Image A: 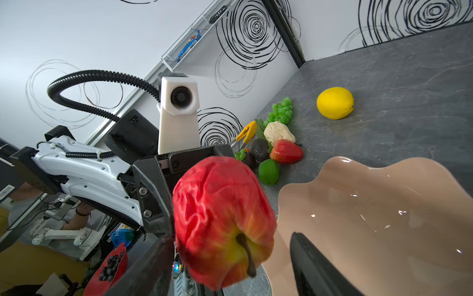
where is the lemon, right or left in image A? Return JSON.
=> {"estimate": "right"}
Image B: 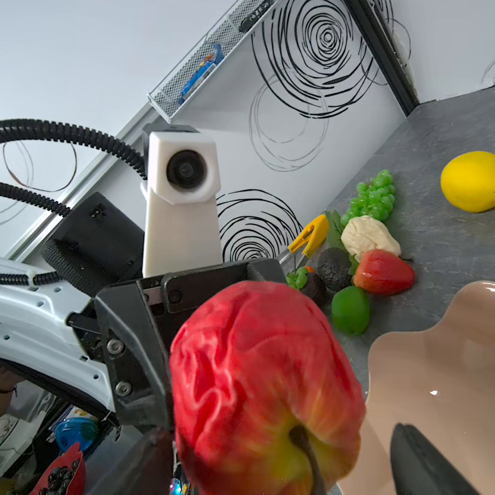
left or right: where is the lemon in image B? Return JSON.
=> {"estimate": "right"}
